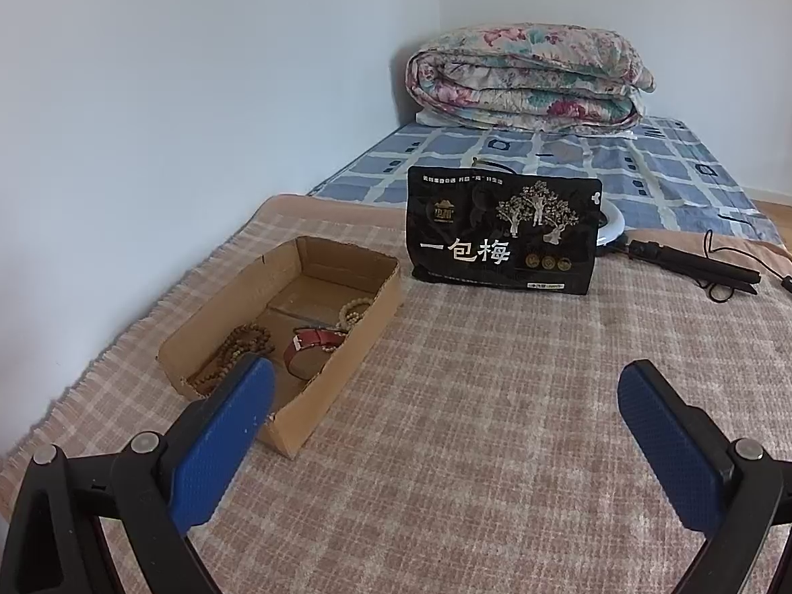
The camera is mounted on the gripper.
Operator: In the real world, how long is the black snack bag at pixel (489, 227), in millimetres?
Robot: I'd put the black snack bag at pixel (489, 227) at 235 mm.
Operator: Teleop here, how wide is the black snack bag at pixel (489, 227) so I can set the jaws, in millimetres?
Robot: 144 mm or so.
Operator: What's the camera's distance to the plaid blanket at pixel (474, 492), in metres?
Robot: Roughly 0.288 m from the viewpoint.
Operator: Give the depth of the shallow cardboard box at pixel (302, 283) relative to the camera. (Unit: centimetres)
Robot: 53.7 cm.
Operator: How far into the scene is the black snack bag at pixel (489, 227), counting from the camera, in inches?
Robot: Roughly 19.9 in.
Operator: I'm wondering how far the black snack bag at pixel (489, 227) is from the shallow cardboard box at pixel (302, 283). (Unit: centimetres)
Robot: About 26.0 cm.
